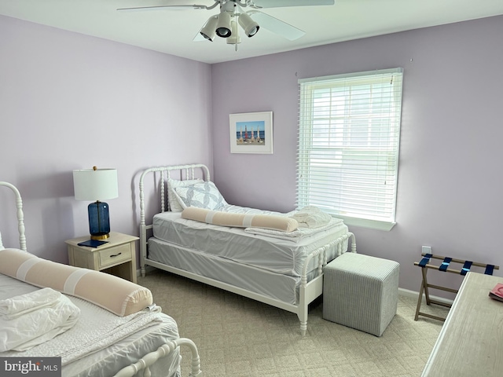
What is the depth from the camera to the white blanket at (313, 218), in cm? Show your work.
Opposite edges: (291, 215), (331, 219)
Real size parallel to the image plane ≈ 36.6 cm
Size in pixels = √((331 − 291)² + (219 − 215)²) = 40 px
Focal length ≈ 350 px
Depth = focal length × real size / size in pixels = 350 × 36.6 / 40 = 320.2 cm
